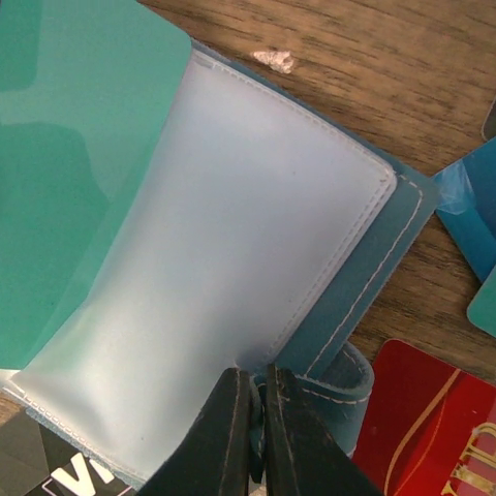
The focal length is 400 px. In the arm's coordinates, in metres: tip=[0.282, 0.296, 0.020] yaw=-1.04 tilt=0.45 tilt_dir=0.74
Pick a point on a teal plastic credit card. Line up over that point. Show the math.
Teal plastic credit card: pixel (36, 176)
Going straight down, the gripper lands at: (256, 393)
Error right in the picture ≈ -0.042 m
Error up in the picture ≈ 0.049 m
Picture right, in the arm's axes = (cos(yaw), sin(yaw)) = (cos(-1.04), sin(-1.04)) = (0.506, -0.862)
Picture up, in the arm's axes = (-sin(yaw), cos(yaw)) = (0.862, 0.506)
Move = error right × picture right + error up × picture up = -0.042 × (0.506, -0.862) + 0.049 × (0.862, 0.506) = (0.021, 0.061) m
Target = tip + move = (0.282, 0.296) + (0.021, 0.061) = (0.303, 0.357) m
Distance to move = √(0.021² + 0.061²) = 0.065 m
Lined up before moving (within 0.02 m)? 0.065 ≥ 0.02, so no
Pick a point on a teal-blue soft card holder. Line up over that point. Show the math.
Teal-blue soft card holder: pixel (405, 219)
Going straight down, the gripper lands at: (256, 393)
Error right in the picture ≈ 0.033 m
Error up in the picture ≈ 0.041 m
Picture right, in the arm's axes = (cos(yaw), sin(yaw)) = (cos(-1.04), sin(-1.04)) = (0.506, -0.862)
Picture up, in the arm's axes = (-sin(yaw), cos(yaw)) = (0.862, 0.506)
Move = error right × picture right + error up × picture up = 0.033 × (0.506, -0.862) + 0.041 × (0.862, 0.506) = (0.052, -0.008) m
Target = tip + move = (0.282, 0.296) + (0.052, -0.008) = (0.334, 0.288) m
Distance to move = √(0.052² + (-0.008)²) = 0.053 m
Lined up before moving (within 0.02 m)? 0.053 ≥ 0.02, so no
